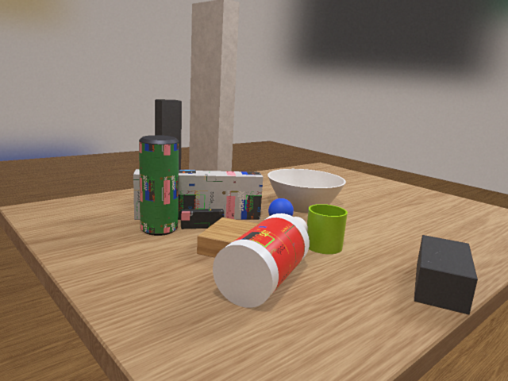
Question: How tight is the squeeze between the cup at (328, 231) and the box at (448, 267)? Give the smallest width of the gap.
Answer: 96 millimetres

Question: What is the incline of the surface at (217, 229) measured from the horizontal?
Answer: 0°

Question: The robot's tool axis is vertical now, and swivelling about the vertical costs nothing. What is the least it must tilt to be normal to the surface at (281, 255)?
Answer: 58°

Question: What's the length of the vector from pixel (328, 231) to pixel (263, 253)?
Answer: 168 millimetres

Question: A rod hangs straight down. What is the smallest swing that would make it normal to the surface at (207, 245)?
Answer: 90°

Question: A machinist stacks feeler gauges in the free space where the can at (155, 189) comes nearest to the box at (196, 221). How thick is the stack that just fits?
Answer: 5 millimetres

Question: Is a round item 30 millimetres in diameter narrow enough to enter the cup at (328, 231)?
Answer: yep

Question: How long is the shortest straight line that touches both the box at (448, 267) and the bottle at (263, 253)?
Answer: 122 millimetres

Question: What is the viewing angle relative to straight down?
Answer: 74°

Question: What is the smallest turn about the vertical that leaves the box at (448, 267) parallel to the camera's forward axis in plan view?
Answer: 22°

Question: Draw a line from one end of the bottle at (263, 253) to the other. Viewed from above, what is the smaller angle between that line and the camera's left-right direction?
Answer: 64°

